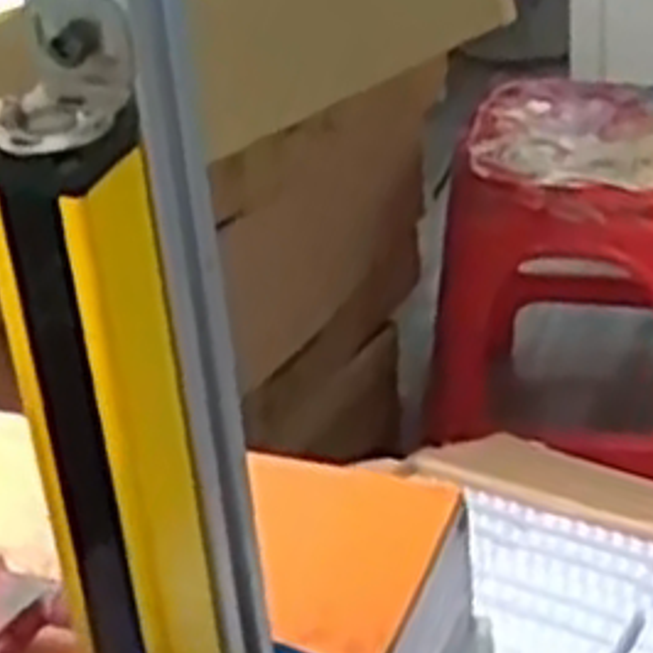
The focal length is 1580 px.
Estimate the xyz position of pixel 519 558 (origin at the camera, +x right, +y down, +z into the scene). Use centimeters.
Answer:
(14.7, 17.6, 120.7)

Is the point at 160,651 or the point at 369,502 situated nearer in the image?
the point at 160,651

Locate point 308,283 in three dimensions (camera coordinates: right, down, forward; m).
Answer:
(-0.019, -0.045, 1.649)

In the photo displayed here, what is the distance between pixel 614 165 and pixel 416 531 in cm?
102.6

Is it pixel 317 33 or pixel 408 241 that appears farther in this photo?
pixel 408 241

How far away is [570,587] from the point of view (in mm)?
1181

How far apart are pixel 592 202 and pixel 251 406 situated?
0.403m

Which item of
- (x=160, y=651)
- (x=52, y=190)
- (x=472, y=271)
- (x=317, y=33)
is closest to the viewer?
(x=52, y=190)

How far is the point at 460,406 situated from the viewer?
1.866 m

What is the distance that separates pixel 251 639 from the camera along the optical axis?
510 millimetres

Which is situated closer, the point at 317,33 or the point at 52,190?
the point at 52,190

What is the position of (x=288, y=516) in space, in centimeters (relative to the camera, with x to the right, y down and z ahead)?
(-1.6, 8.0, 67.5)

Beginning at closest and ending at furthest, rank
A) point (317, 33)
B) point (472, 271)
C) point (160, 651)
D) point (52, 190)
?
1. point (52, 190)
2. point (160, 651)
3. point (317, 33)
4. point (472, 271)

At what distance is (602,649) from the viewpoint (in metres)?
1.137

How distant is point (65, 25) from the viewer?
386 millimetres

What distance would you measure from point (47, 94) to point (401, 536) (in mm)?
352

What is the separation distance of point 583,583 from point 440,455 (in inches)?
7.80

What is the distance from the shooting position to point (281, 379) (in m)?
1.657

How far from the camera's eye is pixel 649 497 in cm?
129.1

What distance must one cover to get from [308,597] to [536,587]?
22.16 inches

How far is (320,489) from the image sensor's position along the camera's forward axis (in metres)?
0.700

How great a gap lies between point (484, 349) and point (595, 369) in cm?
39.0

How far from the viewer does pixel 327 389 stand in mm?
1716
